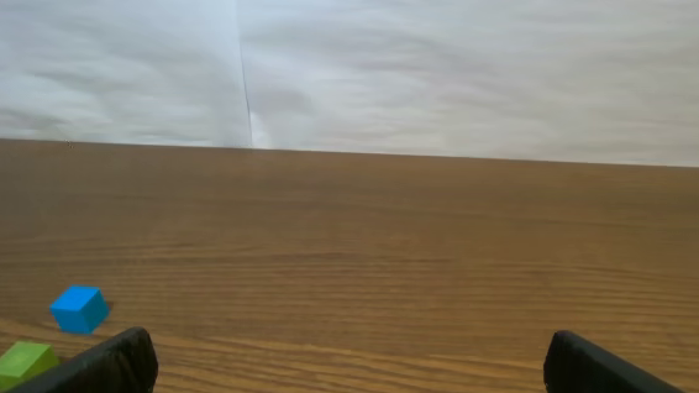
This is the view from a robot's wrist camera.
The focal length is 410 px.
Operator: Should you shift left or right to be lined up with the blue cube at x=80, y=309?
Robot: Left, as far as I can tell.
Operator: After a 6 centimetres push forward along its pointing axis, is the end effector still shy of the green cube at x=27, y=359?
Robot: yep
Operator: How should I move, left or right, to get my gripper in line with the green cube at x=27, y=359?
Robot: Left, as far as I can tell.
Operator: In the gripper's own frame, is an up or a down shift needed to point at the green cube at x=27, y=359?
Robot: Move the gripper down.
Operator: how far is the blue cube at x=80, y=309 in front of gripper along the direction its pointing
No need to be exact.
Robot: About 17 centimetres.
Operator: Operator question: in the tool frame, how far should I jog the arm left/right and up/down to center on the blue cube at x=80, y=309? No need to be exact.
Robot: Move the gripper 21 centimetres left and 13 centimetres down.
